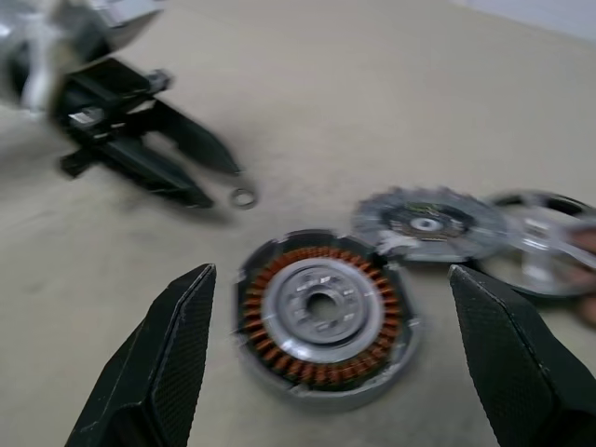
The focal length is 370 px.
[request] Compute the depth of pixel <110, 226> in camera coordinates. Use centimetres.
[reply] Looking through the camera, pixel <110, 226> is about 24.4 cm away.
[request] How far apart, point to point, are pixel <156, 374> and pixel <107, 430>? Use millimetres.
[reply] The 3D distance between pixel <156, 374> and pixel <107, 430> comes to 11 mm.
